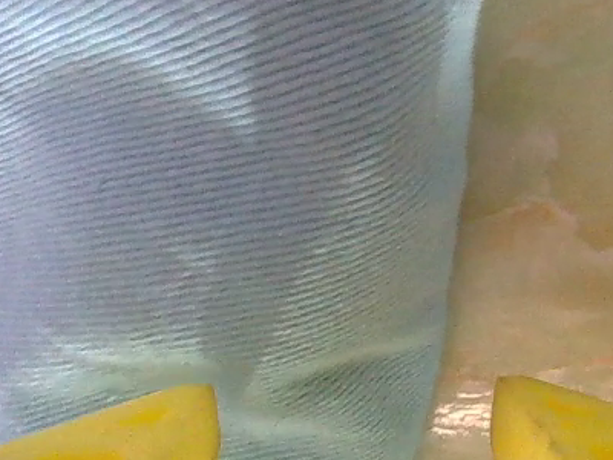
estimated 3D distance, the point at [152, 181] to the point at [42, 453] (mm): 44
viewer distance to the point at [405, 390] (mm): 121
foreground pick, the point at [495, 247] vs the point at [373, 51]: point at [373, 51]
